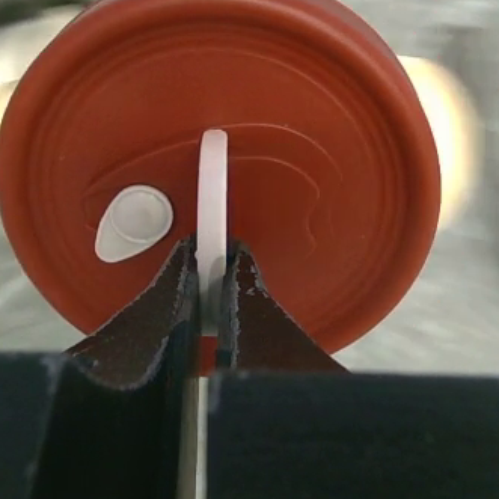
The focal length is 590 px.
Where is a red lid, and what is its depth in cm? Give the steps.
Location: (246, 52)
Edge pixels: (0, 138), (438, 171)
Size in pixels = √((438 − 0)² + (171 − 138)²) = 439 px
Real size ≈ 10.6 cm
Depth = focal length × real size / size in pixels = 590 × 10.6 / 439 = 14.2 cm
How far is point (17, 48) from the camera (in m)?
0.319
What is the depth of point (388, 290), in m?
0.162
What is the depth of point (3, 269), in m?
0.326
